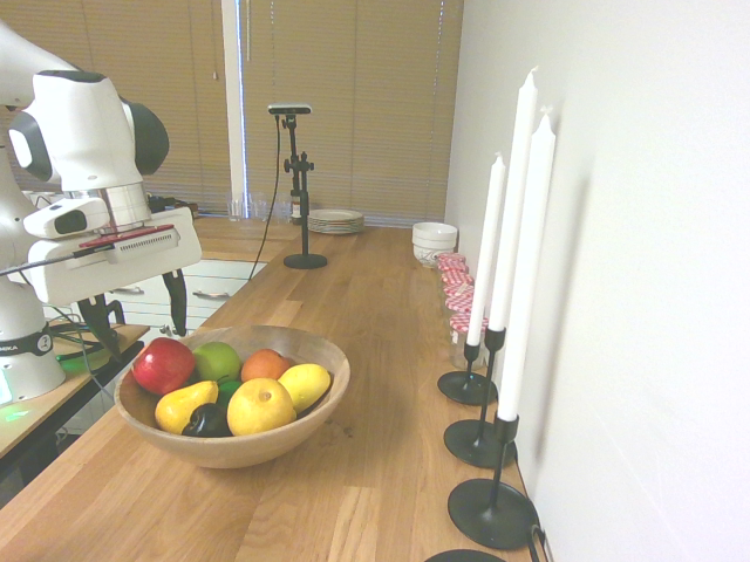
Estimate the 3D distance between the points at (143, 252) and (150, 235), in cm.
2.3
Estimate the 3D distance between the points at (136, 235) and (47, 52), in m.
0.351
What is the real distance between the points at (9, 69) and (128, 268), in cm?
35.2
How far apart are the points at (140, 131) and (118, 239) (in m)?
0.165
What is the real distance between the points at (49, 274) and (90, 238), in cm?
5.7
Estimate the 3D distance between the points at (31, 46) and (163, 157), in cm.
24.9
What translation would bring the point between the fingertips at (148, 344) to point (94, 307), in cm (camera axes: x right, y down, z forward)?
-3.1, -5.6, -7.1
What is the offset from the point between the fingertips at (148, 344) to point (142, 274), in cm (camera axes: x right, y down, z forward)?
1.2, -9.6, -3.9
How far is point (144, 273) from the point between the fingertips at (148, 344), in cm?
10.5
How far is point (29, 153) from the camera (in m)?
0.530
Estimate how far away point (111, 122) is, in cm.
51.6
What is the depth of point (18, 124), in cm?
53.0
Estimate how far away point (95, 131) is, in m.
0.505
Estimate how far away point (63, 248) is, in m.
0.512
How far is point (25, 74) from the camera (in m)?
0.654
